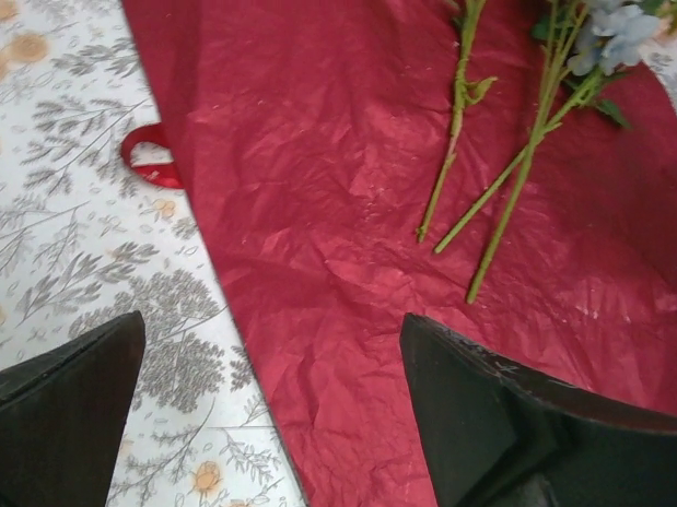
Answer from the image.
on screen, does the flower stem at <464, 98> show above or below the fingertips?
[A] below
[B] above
B
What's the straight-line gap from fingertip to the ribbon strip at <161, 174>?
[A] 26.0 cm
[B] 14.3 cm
A
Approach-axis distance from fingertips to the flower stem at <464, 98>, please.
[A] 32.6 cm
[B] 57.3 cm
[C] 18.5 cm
A
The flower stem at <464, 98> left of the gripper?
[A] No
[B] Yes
A
